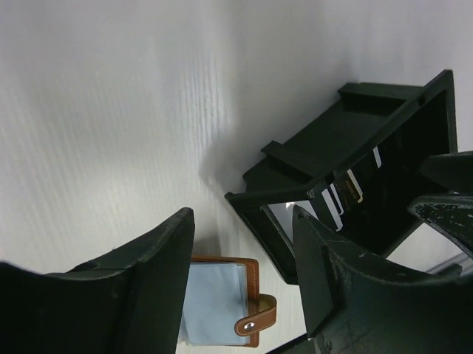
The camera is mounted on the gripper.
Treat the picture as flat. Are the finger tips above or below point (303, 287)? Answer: above
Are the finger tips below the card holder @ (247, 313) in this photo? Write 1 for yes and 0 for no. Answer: 0
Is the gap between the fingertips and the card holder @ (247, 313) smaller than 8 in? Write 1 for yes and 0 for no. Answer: 1
